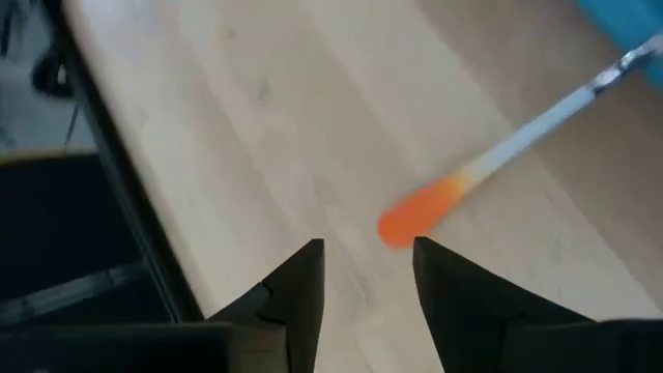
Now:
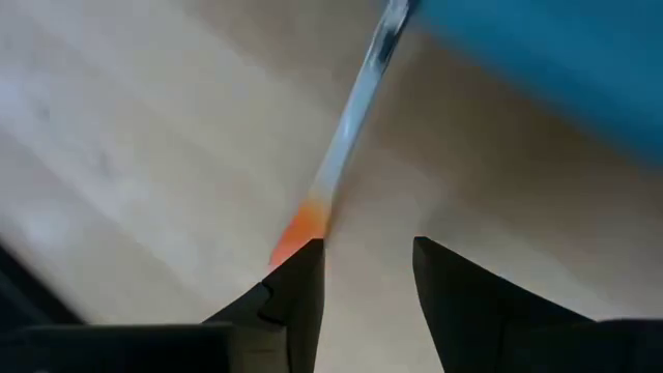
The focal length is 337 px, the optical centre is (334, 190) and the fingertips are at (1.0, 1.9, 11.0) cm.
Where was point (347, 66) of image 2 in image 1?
[541, 91]
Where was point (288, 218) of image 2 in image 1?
[417, 187]
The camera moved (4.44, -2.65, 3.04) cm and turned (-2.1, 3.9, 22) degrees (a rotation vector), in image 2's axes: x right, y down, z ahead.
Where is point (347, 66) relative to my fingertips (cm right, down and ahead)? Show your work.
Match in image 1: (541, 91)
Lens distortion: small
With the camera's turn undone = (541, 91) rotated by (2.1, -3.9, -22) degrees = (461, 16)
Parallax in x = 461 - 347 = 114 px
Pixels from centre = 461 - 334 = 127 px
Depth = (focal length * move right - pixels from centre * move ahead) / parallax = (337 * 4.44 - 127 * 3.04) / 114 = (1496.28 - 386.08) / 114 = 1110.2 / 114 = 9.7 cm
Right of the camera = (x - centre x) * depth / focal length = (347 - 334) * 9.7 / 337 = 0.4 cm
Down from the camera = (y - centre y) * depth / focal length = (66 - 190) * 9.7 / 337 = -3.6 cm
Offset = (right, down, depth) - fingertips = (0.4, -3.6, 9.7) - (1.0, 1.9, 11.0) = (-0.6, -5.5, -1.3) cm
Would the fingertips close on that exact spot? no
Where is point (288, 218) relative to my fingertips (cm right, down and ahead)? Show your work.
Match in image 1: (417, 187)
Lens distortion: small
With the camera's turn undone = (417, 187) rotated by (2.1, -3.9, -22) degrees = (384, 149)
Parallax in x = 384 - 288 = 96 px
Pixels from centre = 384 - 334 = 50 px
Depth = (focal length * move right - pixels from centre * move ahead) / parallax = (337 * 4.44 - 50 * 3.04) / 96 = (1496.28 - 152) / 96 = 1344.28 / 96 = 14.0 cm
Right of the camera = (x - centre x) * depth / focal length = (288 - 334) * 14.0 / 337 = -1.9 cm
Down from the camera = (y - centre y) * depth / focal length = (218 - 190) * 14.0 / 337 = 1.2 cm
Offset = (right, down, depth) - fingertips = (-1.9, 1.2, 14.0) - (1.0, 1.9, 11.0) = (-2.9, -0.7, 3.0) cm
Would the fingertips close on that exact spot? no
